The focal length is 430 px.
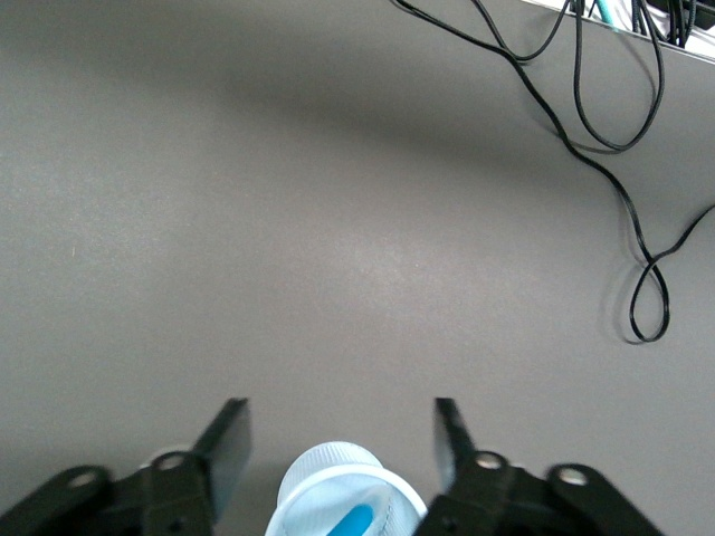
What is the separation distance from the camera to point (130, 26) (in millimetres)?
362

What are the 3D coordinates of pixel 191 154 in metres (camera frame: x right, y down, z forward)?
(-0.136, -0.093, 0.347)

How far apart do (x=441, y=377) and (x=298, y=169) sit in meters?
0.204

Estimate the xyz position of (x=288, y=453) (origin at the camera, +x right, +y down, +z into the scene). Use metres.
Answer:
(-0.052, 0.133, 0.311)

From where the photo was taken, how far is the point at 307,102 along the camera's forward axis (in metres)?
0.371

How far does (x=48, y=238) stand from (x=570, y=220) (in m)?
0.424

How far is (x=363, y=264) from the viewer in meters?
0.348

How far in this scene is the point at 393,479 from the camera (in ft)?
0.767

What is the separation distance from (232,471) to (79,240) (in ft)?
0.861

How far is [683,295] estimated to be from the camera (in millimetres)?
385

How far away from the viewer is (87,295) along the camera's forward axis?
12.32 inches

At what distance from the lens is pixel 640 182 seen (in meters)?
0.404

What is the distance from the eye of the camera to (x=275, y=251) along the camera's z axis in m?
0.340

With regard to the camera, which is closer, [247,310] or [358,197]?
[247,310]

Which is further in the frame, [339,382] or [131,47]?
[131,47]

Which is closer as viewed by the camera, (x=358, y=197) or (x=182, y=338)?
(x=182, y=338)

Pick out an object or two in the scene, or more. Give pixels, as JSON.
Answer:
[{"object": "cup", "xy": [335, 476]}, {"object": "sky-blue marker", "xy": [354, 520]}]

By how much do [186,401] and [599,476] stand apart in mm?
278
